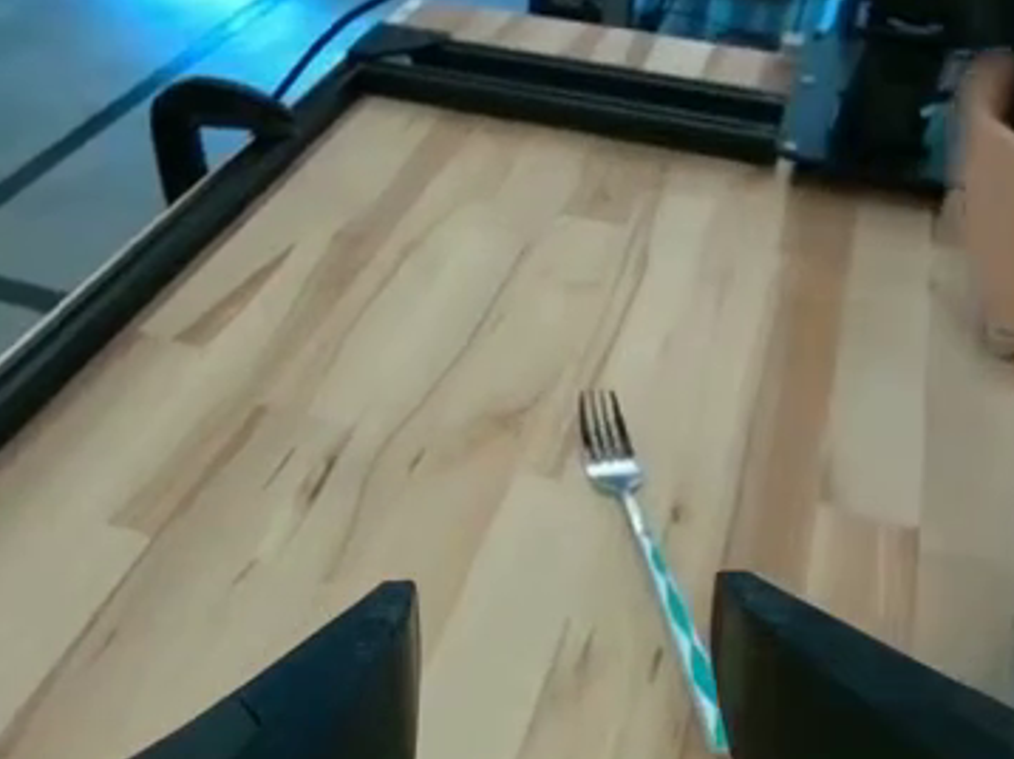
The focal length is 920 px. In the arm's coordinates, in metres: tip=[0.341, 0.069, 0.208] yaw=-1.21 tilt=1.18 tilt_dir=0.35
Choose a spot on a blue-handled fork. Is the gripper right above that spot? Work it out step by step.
Blue-handled fork: at (652, 550)
Going straight down, the gripper lands: below the picture
Error right in the picture ≈ 0.069 m
Error up in the picture ≈ 0.188 m
Picture right, in the arm's axes = (cos(yaw), sin(yaw)) = (cos(-1.21), sin(-1.21)) = (0.353, -0.936)
Picture up, in the arm's axes = (-sin(yaw), cos(yaw)) = (0.936, 0.353)
Move = error right × picture right + error up × picture up = 0.069 × (0.353, -0.936) + 0.188 × (0.936, 0.353) = (0.200, 0.002) m
Target = tip + move = (0.341, 0.069) + (0.200, 0.002) = (0.541, 0.071) m
Distance to move = √(0.200² + 0.002²) = 0.200 m
Lined up (within 0.02 m)? 0.200 ≥ 0.02, so no
